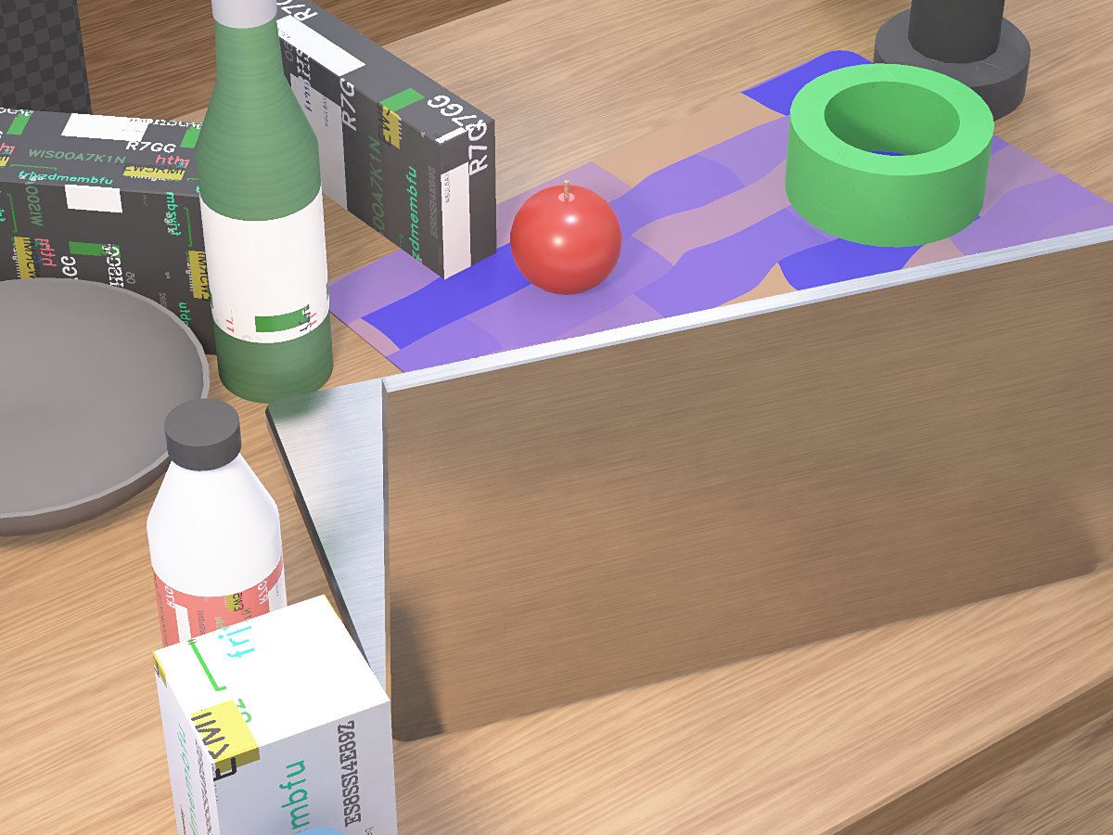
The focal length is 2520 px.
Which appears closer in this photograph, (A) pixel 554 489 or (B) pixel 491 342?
(A) pixel 554 489

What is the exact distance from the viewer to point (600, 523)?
1.048 m

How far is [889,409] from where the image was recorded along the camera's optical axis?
1057 millimetres

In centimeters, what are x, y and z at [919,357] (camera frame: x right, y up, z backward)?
(15.0, 2.5, -103.9)

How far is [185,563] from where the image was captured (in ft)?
3.368

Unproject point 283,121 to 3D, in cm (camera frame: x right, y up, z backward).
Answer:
(-13.0, 14.2, -120.4)

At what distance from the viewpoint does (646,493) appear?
1.044 meters

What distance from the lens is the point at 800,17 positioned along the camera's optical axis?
1.590 meters

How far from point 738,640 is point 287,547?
227mm

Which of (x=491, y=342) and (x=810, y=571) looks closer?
(x=810, y=571)

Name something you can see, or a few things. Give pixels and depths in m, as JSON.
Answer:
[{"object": "bottle", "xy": [262, 216], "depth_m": 1.220}]

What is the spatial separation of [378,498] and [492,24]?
463 millimetres

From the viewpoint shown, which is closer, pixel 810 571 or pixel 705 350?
pixel 705 350

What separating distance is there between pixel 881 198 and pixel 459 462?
0.466 metres

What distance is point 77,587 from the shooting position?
119.1 centimetres

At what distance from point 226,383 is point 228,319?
0.046 meters

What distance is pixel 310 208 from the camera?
123.5 cm

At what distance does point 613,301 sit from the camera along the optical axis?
136.1 cm
